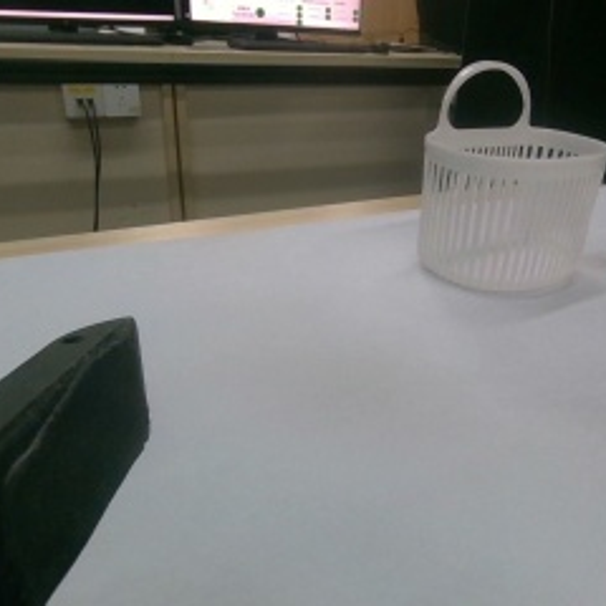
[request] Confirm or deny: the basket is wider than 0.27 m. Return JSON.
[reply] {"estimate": false}
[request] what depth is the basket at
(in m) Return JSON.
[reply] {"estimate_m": 0.334}
